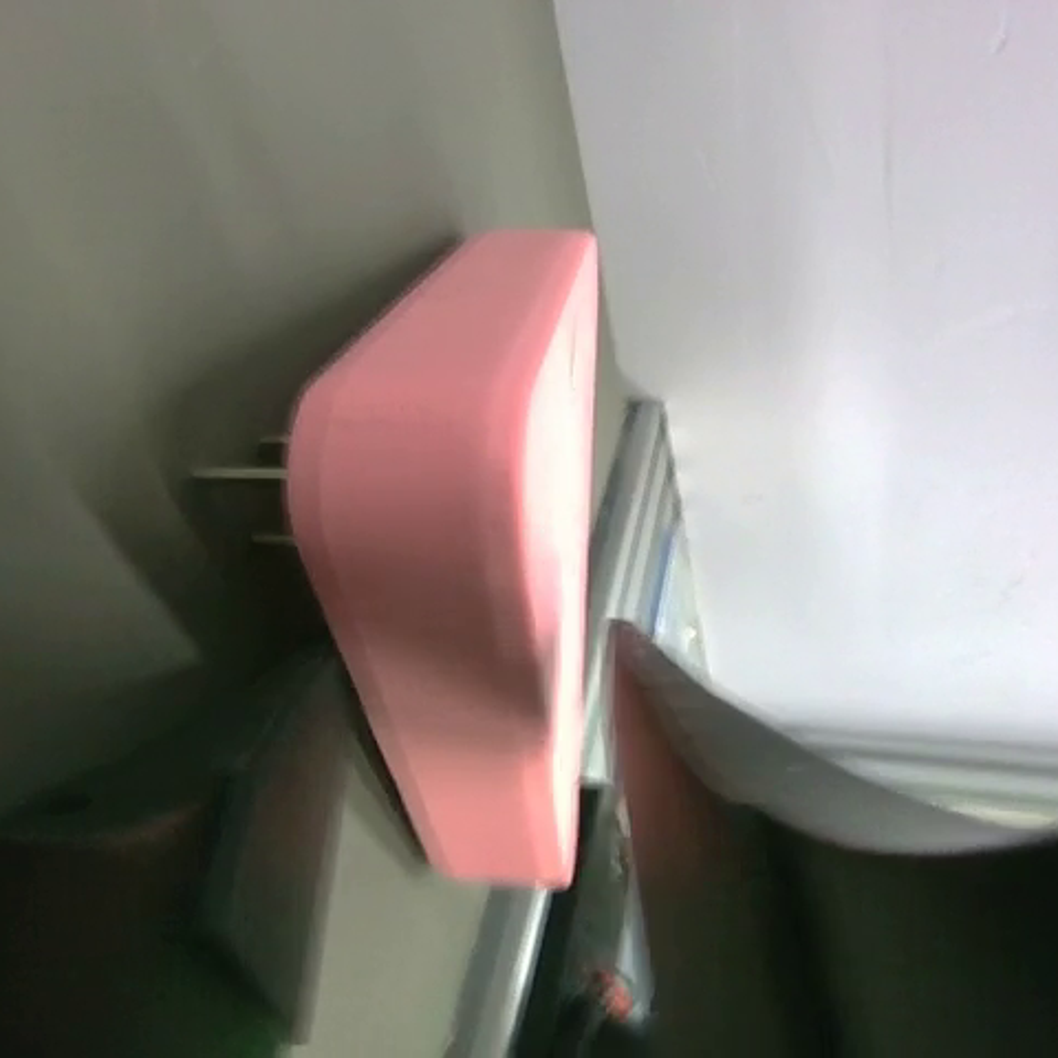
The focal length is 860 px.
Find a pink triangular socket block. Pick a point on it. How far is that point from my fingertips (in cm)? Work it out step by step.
Where the fingertips would meet: pixel (473, 641), depth ≈ 14.9 cm
Pink triangular socket block: pixel (444, 435), depth ≈ 10.6 cm
Forward = object depth − fingertip depth = 10.6 − 14.9 = -4.3 cm
Right of the fingertips ≈ -0.4 cm
Down from the fingertips ≈ -3.1 cm
Distance = √(forward² + right² + down²) = √((-4.3)² + (-0.4)² + (-3.1)²) = 5.3 cm
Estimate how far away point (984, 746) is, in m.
0.561
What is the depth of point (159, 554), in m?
0.120
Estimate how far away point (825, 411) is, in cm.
43.0
